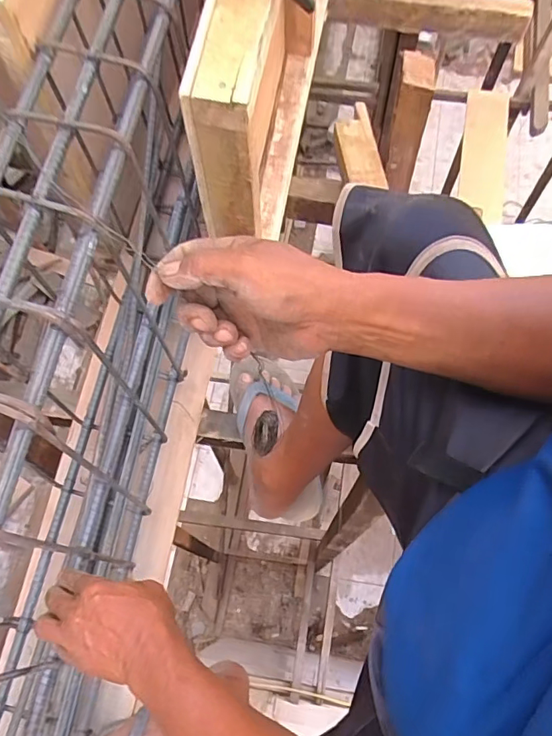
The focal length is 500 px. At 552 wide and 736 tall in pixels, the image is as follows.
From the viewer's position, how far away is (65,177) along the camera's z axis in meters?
0.78

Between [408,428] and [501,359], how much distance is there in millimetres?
126

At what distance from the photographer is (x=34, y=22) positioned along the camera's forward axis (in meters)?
0.62

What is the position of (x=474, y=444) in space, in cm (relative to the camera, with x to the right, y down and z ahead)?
(17.7, 7.1, 42.7)

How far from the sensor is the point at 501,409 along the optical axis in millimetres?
427

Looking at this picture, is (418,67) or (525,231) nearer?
(418,67)

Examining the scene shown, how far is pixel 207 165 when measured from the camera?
0.61 metres

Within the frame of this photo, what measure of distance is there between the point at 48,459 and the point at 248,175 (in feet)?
2.02

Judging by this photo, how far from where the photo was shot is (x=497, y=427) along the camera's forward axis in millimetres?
425

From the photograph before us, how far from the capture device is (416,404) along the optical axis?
1.500 ft

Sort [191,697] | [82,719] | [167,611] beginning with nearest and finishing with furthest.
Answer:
[191,697]
[167,611]
[82,719]

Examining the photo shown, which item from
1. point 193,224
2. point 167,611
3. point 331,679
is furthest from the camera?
point 331,679

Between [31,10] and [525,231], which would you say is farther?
[525,231]

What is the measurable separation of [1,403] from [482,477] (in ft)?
1.33

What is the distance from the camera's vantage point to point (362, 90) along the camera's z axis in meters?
2.47

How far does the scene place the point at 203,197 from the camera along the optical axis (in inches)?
25.99

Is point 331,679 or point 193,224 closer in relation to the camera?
point 193,224

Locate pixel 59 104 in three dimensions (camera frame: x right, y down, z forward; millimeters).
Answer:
(-264, -314, 684)

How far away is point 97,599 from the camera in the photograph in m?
0.43

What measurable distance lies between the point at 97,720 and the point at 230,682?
17.6 centimetres

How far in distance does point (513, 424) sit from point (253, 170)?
0.41m

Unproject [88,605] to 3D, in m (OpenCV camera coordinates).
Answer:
(-0.169, 0.218, 0.426)
